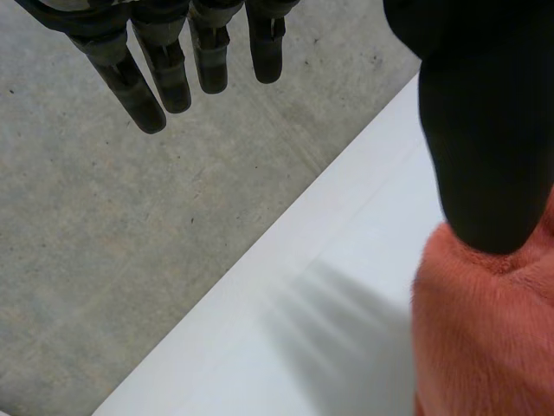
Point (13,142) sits 0.42 metres from the camera.
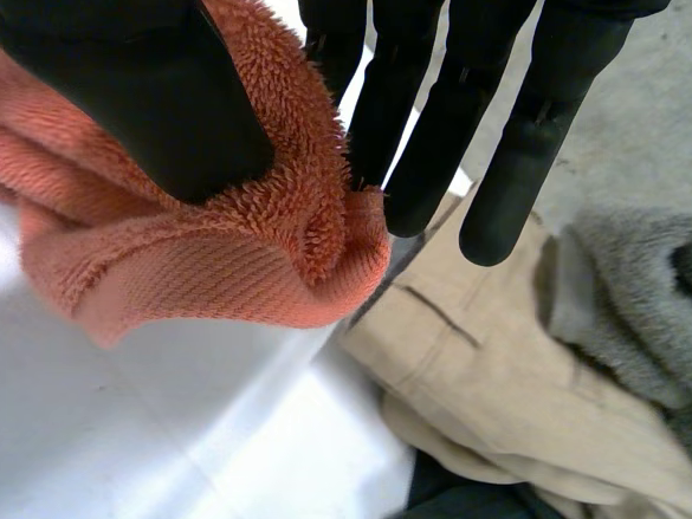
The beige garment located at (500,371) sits 0.23 metres from the camera.
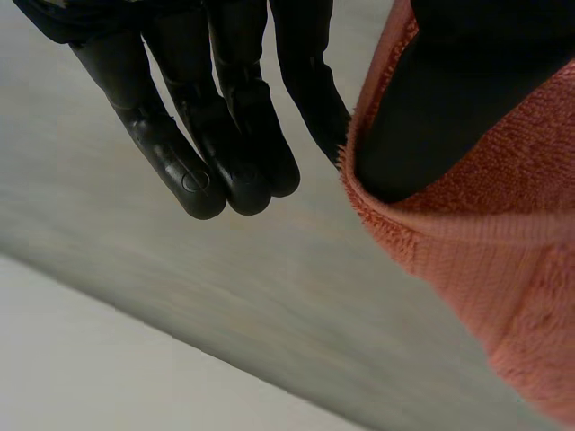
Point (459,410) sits 0.52 metres from the camera.
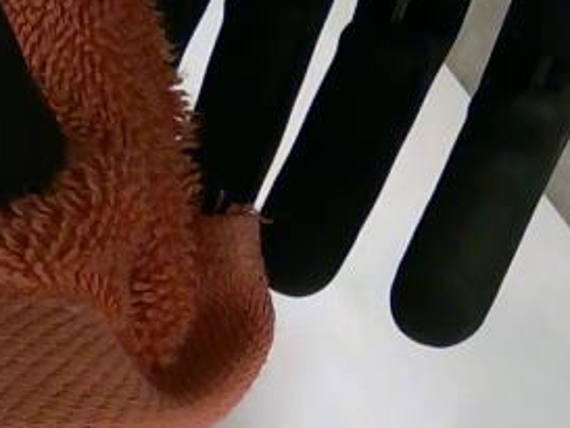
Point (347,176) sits 0.14 metres from the camera.
